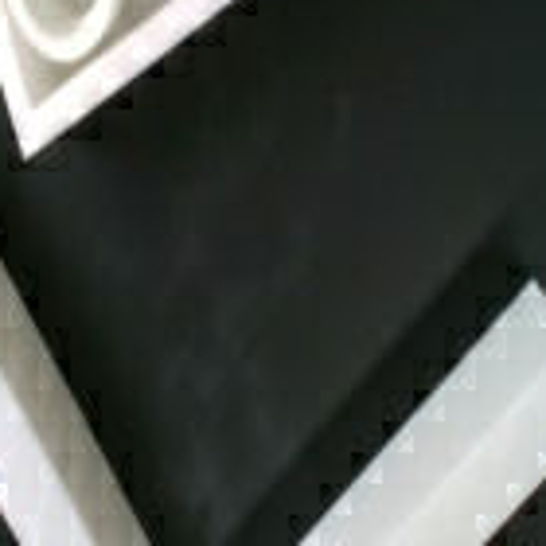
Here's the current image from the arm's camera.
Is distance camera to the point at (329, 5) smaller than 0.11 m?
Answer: No.
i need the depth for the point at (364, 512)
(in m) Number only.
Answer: 0.225
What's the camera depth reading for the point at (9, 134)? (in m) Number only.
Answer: 0.209
